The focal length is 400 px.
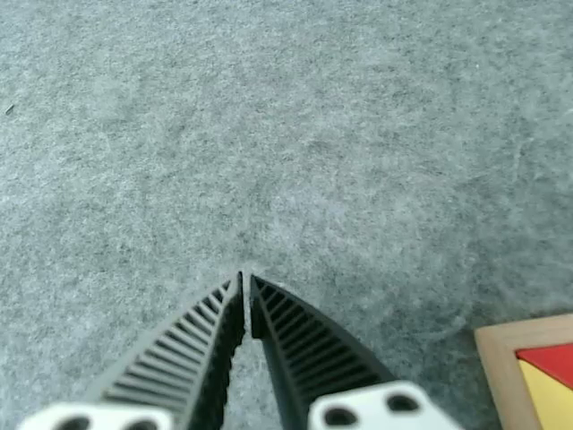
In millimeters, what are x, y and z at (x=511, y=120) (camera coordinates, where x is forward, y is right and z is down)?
(174, 97, -42)

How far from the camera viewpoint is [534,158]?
0.164 metres

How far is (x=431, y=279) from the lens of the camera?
0.155m

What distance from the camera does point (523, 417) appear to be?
0.413 ft

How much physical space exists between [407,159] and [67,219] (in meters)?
0.173

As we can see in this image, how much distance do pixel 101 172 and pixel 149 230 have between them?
0.170 ft

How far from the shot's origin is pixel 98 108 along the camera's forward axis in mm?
242

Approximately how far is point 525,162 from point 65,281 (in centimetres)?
21.2

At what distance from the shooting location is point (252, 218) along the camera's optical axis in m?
0.185

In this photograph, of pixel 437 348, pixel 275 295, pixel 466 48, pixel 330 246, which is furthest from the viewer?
pixel 466 48

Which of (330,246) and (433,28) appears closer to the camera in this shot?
(330,246)

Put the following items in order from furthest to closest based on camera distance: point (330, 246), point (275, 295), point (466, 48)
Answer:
1. point (466, 48)
2. point (330, 246)
3. point (275, 295)

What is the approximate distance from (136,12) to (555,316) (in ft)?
0.951

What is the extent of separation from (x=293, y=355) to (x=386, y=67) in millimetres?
162

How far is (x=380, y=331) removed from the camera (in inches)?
5.96

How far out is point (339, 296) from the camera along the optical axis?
0.160 meters

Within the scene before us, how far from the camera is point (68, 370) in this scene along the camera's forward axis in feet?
0.579

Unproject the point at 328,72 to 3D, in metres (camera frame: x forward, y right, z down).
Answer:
(0.211, 0.022, -0.076)

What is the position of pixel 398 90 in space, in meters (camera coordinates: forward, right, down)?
(0.195, 0.054, -0.062)

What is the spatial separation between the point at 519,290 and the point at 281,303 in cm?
9.2

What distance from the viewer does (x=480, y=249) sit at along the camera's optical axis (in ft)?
0.508

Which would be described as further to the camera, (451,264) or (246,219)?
(246,219)

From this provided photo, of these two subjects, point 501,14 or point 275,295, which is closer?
point 275,295
